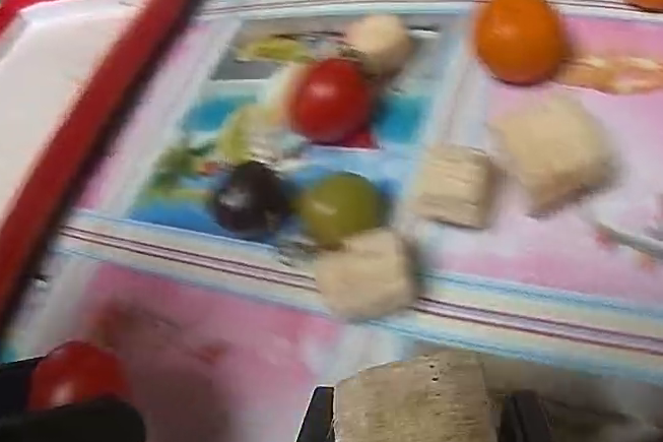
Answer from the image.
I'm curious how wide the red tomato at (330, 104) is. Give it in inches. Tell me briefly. Around 1.2 inches across.
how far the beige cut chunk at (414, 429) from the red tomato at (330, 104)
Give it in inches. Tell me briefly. Just about 5.8 inches.
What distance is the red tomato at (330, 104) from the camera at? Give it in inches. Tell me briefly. Roughly 8.7 inches.
